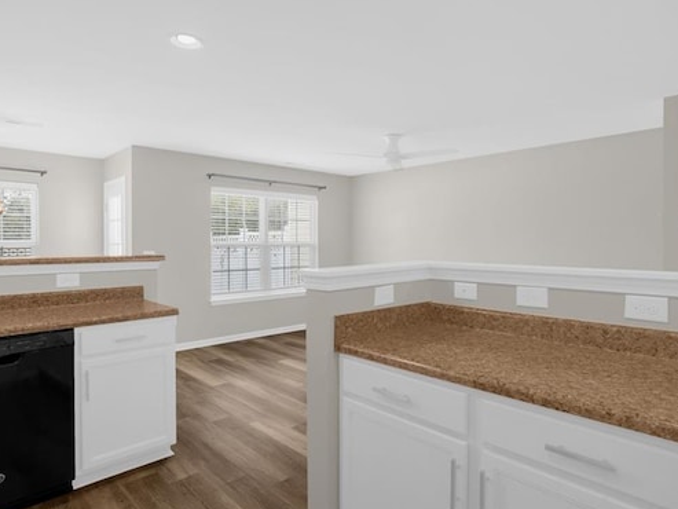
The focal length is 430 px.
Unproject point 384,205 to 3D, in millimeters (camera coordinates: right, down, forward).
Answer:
(733, -781, 6817)

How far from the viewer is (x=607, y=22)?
6.89 ft

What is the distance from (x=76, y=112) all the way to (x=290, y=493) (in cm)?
346

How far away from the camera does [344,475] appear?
1.77 m

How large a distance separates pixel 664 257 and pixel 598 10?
2.05 m

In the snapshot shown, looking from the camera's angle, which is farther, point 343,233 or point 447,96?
point 343,233

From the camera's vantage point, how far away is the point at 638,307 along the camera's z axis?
1.53 metres

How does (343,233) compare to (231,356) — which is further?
(343,233)

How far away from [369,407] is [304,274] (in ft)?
1.90

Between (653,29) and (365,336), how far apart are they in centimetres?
220

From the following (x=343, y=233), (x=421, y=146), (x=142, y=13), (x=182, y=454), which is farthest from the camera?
(x=343, y=233)

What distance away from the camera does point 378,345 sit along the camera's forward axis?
1.71 metres

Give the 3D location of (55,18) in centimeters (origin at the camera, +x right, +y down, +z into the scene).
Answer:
(-139, -116, 216)

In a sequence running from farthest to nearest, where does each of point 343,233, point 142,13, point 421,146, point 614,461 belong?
1. point 343,233
2. point 421,146
3. point 142,13
4. point 614,461

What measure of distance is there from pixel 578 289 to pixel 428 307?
0.69m

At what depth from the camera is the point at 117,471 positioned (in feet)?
8.41

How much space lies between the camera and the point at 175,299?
210 inches

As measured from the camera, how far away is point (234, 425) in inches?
126

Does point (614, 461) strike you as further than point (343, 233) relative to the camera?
No

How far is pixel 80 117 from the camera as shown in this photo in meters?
3.90

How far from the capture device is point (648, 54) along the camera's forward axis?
245 cm

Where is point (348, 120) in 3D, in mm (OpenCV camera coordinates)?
(93, -1229, 3910)

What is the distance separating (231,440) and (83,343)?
3.89ft
